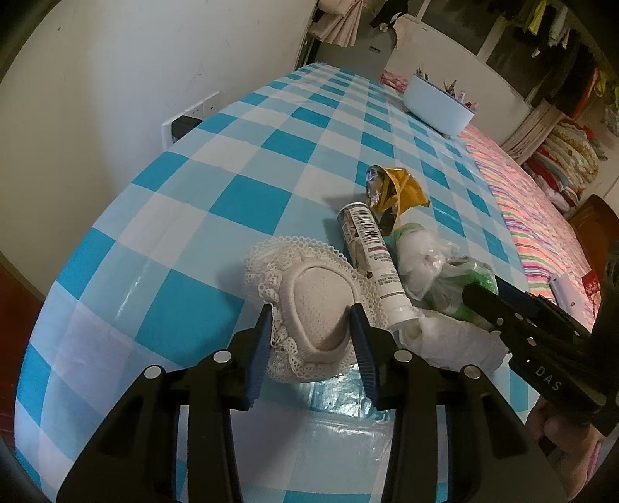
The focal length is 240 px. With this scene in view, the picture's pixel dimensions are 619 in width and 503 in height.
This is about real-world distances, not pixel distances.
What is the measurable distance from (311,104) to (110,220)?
0.37 m

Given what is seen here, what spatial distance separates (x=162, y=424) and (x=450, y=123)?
733 millimetres

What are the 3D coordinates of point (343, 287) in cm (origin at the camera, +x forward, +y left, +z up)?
(12.9, -1.8, -1.8)

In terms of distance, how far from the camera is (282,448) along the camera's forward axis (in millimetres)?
101

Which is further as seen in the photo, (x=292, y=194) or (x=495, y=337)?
(x=292, y=194)

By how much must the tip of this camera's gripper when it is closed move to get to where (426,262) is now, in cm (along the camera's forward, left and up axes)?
(3.2, -8.5, 2.9)

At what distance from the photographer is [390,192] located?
18.4 cm

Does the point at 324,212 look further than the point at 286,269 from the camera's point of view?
Yes

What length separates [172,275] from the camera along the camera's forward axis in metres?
0.14

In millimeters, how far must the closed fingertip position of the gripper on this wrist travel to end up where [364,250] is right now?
63

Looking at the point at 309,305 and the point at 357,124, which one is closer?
the point at 309,305

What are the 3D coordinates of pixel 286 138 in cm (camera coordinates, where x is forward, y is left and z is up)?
(26.9, 3.0, 14.2)

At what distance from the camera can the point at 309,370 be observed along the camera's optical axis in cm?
10.7

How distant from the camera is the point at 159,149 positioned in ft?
1.41

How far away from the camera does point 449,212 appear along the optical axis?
0.29m

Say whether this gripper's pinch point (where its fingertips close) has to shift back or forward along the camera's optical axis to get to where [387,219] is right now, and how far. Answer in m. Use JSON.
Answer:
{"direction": "forward", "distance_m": 0.057}

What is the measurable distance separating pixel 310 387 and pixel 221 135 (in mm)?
267

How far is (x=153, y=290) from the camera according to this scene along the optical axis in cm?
12.9

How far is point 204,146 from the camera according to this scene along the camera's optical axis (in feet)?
0.72

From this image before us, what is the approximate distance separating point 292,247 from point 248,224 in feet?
0.22

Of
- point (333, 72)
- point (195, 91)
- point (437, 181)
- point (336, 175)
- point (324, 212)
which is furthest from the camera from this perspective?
point (333, 72)

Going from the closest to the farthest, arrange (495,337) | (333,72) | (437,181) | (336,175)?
(495,337)
(336,175)
(437,181)
(333,72)

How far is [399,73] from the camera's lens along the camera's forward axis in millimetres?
1744

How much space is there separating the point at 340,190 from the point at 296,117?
0.17 m

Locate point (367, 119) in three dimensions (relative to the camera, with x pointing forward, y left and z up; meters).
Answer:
(0.396, -0.109, 0.258)

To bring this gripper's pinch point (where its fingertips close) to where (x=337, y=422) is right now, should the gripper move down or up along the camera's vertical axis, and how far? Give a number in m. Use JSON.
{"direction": "down", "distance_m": 0.067}

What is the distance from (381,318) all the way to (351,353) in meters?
0.03
